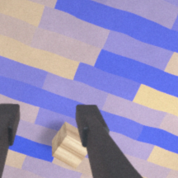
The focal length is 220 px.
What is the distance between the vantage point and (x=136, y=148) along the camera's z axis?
0.31m

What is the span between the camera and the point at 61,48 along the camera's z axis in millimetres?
248

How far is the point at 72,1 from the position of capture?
0.23m

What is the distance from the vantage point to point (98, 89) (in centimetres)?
27.3

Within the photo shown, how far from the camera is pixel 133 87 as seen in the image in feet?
0.92
